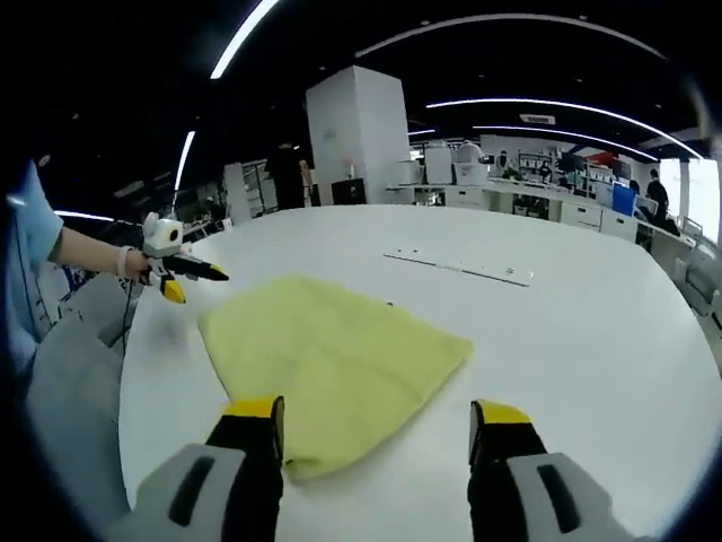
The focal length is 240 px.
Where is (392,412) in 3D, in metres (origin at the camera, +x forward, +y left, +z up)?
(0.164, -0.014, -0.094)

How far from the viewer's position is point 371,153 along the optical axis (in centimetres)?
249.6

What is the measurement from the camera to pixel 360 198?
2.620m

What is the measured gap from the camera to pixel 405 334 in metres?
0.254

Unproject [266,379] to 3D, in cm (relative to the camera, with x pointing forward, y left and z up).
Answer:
(21.1, 10.8, -9.2)

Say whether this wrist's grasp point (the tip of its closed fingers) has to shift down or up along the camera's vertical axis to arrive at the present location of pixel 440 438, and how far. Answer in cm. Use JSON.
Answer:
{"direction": "down", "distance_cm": 5.4}

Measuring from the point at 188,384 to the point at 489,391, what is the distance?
0.320m

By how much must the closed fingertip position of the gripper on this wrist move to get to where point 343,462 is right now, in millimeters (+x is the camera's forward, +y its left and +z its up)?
(2, 32, -62)

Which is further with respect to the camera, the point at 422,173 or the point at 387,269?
the point at 422,173

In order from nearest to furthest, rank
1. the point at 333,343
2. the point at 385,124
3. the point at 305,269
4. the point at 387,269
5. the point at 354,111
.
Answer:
the point at 333,343, the point at 387,269, the point at 305,269, the point at 354,111, the point at 385,124

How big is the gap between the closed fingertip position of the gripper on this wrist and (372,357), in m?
0.103

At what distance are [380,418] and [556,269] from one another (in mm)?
414

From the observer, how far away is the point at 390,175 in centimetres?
255.8

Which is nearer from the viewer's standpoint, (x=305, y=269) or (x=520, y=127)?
(x=305, y=269)

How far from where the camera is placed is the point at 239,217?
5.062 m

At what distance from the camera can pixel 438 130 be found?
500.3 cm

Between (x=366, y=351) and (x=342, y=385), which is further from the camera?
(x=366, y=351)

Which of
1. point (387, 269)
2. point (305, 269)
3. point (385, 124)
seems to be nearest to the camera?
point (387, 269)

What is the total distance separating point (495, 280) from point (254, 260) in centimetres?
59.0

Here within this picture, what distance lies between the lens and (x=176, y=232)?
12.44 inches

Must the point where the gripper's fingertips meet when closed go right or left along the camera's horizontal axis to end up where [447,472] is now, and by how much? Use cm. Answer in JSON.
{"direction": "right", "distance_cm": 3.8}

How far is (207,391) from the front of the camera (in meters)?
0.195

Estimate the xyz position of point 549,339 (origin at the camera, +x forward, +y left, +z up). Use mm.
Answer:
(210, -198, -57)

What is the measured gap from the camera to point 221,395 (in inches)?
7.54

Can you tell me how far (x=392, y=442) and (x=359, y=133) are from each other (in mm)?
2917

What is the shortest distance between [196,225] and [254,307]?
5334 mm

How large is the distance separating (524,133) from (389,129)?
4.401 m
